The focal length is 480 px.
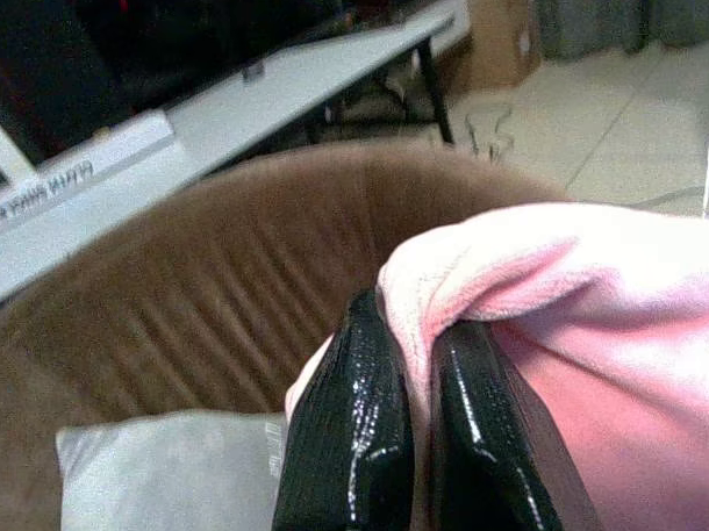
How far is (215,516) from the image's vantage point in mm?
449

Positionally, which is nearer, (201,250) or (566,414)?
(566,414)

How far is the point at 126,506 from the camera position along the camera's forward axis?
0.458 meters

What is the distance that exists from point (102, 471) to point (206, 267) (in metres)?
0.254

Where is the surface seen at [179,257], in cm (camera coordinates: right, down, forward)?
(-22.8, -1.1, 62.5)

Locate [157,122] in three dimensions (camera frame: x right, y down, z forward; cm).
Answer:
(-44.8, -32.6, 108.5)

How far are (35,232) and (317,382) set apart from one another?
0.990m

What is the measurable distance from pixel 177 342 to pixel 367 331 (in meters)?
0.585

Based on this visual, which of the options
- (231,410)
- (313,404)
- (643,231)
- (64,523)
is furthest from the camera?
(231,410)

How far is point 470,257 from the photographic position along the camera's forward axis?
3.20 inches

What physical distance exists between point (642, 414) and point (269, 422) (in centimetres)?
54.7

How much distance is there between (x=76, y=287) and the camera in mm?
612

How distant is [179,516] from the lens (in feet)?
1.454

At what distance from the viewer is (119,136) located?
1.056m

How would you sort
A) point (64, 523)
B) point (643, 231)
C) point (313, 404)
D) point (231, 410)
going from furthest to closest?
point (231, 410)
point (64, 523)
point (643, 231)
point (313, 404)

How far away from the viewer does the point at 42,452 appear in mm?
537

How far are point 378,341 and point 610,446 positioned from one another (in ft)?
0.182

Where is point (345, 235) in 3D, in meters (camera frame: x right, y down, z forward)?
(-0.011, -0.040, 0.626)

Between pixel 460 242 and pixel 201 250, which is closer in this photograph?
pixel 460 242

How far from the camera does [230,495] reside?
0.472m

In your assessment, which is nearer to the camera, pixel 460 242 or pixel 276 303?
pixel 460 242

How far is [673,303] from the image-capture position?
0.083m
